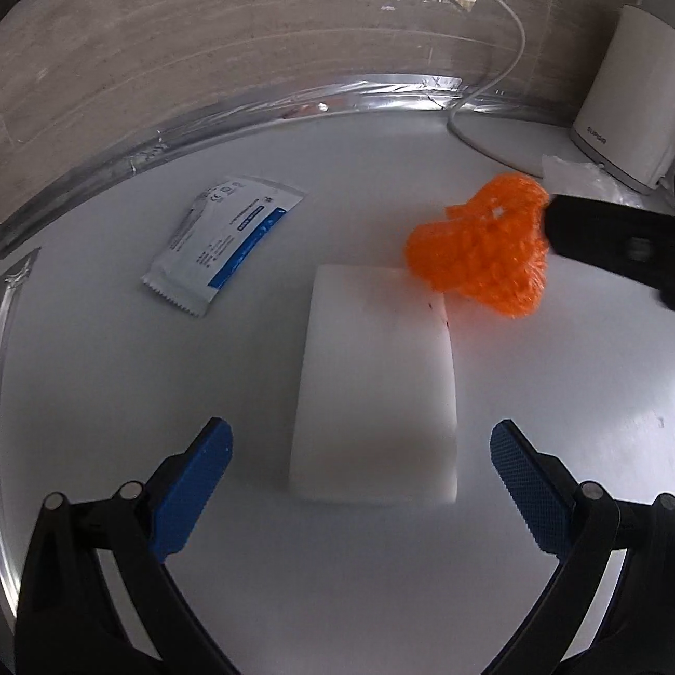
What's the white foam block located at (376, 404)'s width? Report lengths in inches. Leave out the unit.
2.3
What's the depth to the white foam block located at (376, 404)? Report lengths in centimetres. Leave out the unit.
11.7
